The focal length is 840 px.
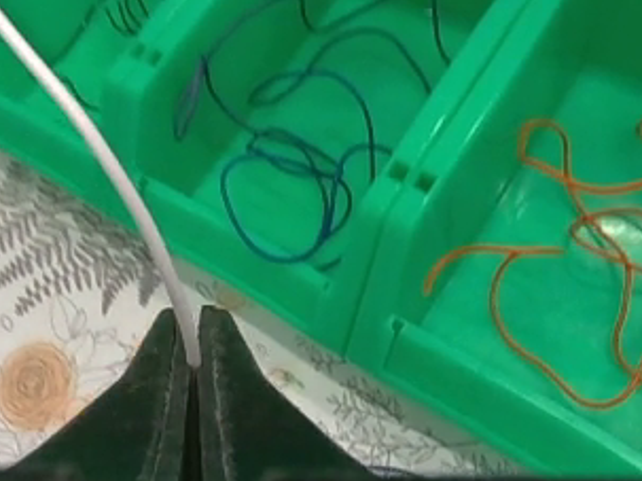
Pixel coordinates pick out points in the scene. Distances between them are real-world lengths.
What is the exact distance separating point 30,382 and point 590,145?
261mm

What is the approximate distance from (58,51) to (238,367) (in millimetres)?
361

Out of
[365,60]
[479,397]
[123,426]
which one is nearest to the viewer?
[123,426]

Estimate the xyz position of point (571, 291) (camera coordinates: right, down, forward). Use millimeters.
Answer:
(95, 19, 337)

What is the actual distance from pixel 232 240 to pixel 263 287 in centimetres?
2.2

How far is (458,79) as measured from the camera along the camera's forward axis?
29.5 centimetres

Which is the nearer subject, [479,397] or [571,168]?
[479,397]

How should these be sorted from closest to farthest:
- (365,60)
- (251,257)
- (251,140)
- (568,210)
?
(251,257), (568,210), (251,140), (365,60)

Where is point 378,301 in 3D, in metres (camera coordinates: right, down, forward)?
(0.019, 0.021, 0.293)

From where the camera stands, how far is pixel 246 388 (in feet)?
0.336

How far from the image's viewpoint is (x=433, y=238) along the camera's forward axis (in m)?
0.295

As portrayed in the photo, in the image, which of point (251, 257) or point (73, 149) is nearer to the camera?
point (251, 257)

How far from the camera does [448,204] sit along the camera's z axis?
29.4cm

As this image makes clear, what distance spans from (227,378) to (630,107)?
29.9cm

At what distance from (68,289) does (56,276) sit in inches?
0.40

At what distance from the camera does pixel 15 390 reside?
1.191 feet

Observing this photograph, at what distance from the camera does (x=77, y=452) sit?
0.080 metres

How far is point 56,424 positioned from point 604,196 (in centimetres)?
24.7

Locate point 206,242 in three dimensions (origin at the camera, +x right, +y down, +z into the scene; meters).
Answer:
(-0.046, 0.001, 0.332)

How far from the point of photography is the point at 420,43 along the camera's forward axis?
0.395 metres

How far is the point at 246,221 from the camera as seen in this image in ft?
1.226

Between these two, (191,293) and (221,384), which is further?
(191,293)

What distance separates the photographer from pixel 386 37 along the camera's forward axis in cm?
39.9
